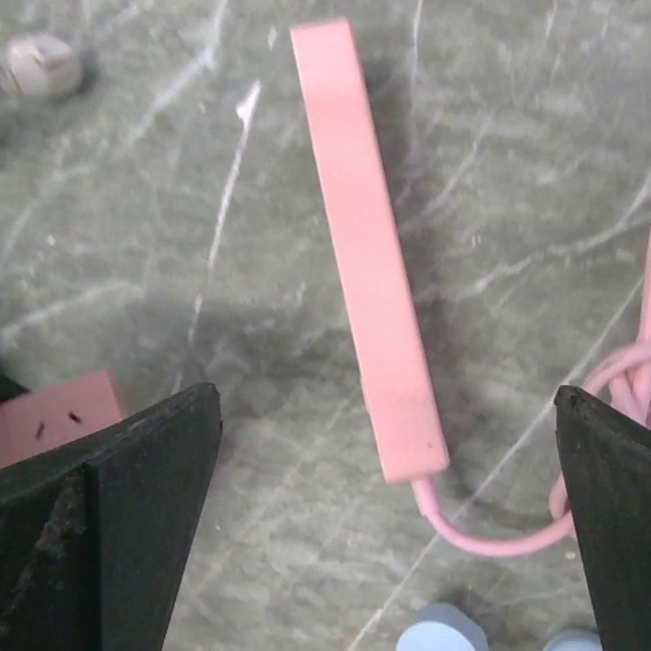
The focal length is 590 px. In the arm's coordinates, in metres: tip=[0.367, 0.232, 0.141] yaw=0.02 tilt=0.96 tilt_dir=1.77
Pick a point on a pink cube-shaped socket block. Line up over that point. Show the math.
Pink cube-shaped socket block: at (72, 410)
Spot straight below the gripper: (464, 382)
Error right in the image ~ -0.158 m
Error up in the image ~ -0.012 m
Image right, in the arm's axes = (cos(yaw), sin(yaw)) = (cos(0.02), sin(0.02)) = (1.000, 0.020)
Image up, in the arm's axes = (-sin(yaw), cos(yaw)) = (-0.020, 1.000)
Move = error right * image right + error up * image up = -0.158 * (1.000, 0.020) + (-0.012) * (-0.020, 1.000) = (-0.158, -0.015) m
Goal = tip + move = (0.367, 0.232) + (-0.158, -0.015) = (0.209, 0.217) m
Length of the move = sqrt((-0.158)**2 + (-0.015)**2) = 0.159 m
Lined up already (within 0.02 m)? 0.159 >= 0.02, so no
